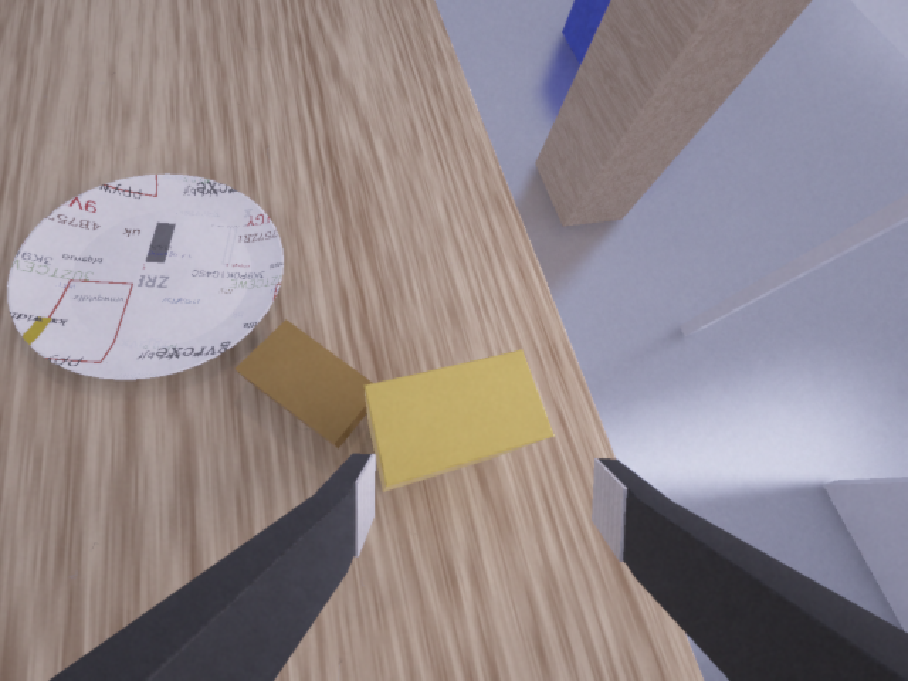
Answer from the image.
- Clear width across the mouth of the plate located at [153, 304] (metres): 0.163
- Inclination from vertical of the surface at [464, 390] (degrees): 90
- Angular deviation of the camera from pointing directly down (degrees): 25
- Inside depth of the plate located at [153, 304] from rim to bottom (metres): 0.011
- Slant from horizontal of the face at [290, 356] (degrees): 0
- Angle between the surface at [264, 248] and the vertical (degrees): 67
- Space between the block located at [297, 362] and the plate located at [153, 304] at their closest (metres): 0.017
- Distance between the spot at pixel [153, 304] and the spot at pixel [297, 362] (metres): 0.117
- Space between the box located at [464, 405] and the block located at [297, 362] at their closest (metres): 0.006
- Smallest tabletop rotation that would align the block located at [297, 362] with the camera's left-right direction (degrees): 34
